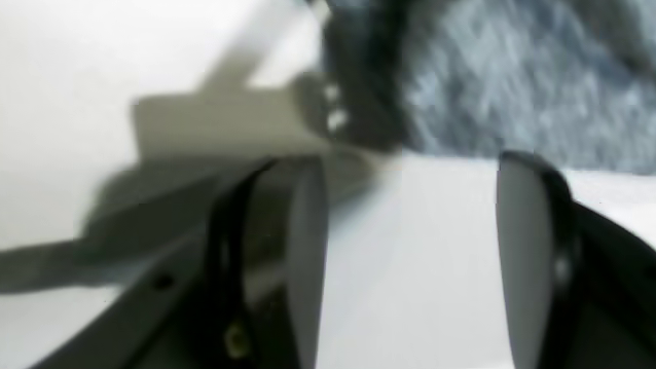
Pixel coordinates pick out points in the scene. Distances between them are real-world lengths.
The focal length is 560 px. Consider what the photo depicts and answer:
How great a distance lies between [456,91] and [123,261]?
0.091 m

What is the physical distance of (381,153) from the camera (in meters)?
0.143

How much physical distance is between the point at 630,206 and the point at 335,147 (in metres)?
0.088

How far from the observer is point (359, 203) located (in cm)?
14.7

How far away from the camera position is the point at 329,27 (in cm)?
13.0

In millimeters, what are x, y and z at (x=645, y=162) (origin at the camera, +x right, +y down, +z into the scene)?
(89, -6, 148)

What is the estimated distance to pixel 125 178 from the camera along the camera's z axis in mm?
139

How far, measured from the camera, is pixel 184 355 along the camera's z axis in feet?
0.257

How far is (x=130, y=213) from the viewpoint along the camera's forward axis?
14.2 centimetres

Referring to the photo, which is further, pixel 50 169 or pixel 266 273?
pixel 50 169

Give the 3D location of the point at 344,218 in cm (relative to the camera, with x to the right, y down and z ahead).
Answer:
(0.5, 0.9, 14.8)

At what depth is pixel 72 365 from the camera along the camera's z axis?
6.8 centimetres

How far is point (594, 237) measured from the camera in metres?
0.080

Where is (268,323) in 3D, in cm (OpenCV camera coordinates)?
(-0.8, 2.0, 8.2)

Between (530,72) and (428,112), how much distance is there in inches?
1.06

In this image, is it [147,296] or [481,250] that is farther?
[481,250]

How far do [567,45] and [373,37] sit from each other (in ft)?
0.155

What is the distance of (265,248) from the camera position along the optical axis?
0.083 meters

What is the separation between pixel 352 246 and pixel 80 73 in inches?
2.93

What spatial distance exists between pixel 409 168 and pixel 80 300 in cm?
8.9
